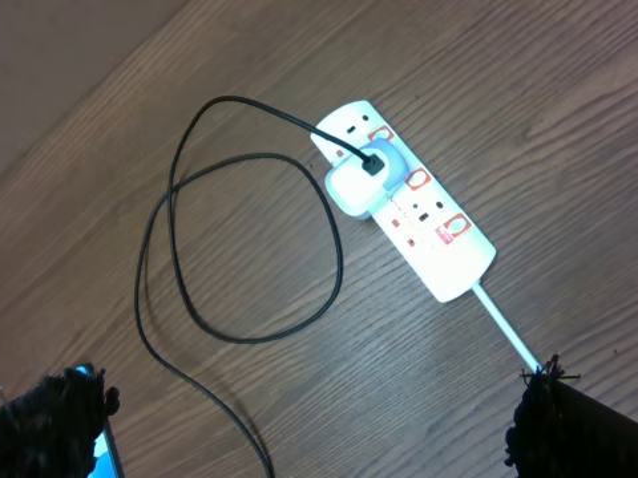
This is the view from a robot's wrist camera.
Depth comparison between pixel (289, 80) and pixel (614, 248): which is farther?
Pixel (289, 80).
Depth comparison between pixel (362, 457) and pixel (53, 84): which is farther?
Pixel (53, 84).
What's the distance to pixel (500, 161) from the camera position?
15.4 inches.
So how far is pixel (289, 80) from pixel (565, 134)?
10.9 inches.
Tell me the distance from the viewpoint to pixel (449, 198).
15.0 inches.
Would pixel (565, 134) be more than 20 inches from the camera in this shot?
No.
